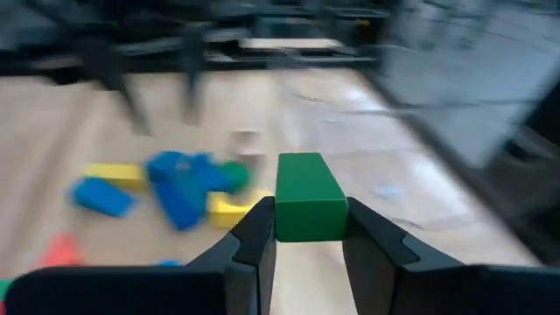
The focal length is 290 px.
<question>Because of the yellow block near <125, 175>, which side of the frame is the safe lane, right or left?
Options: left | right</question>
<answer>right</answer>
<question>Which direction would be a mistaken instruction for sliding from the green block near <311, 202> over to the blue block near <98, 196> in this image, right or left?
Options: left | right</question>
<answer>right</answer>
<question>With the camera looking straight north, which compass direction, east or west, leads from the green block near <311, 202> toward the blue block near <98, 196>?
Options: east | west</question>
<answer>west</answer>
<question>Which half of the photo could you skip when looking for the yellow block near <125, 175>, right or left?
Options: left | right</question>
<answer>right</answer>
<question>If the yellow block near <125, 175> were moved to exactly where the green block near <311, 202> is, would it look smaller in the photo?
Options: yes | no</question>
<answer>no</answer>
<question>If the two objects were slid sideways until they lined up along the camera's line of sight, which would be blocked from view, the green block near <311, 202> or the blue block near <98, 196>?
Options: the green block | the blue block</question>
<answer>the blue block</answer>
